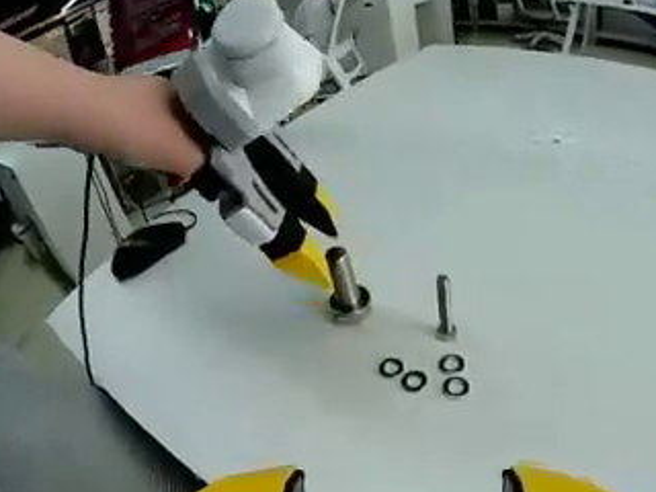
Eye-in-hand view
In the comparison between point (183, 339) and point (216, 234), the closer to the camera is point (183, 339).
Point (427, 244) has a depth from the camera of 43.0 centimeters.
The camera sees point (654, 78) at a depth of 73.5 centimeters.
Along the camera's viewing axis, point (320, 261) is 31.8 centimeters out.
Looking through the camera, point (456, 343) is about 32.5 centimeters away.
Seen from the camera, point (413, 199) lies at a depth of 50.3 centimeters.
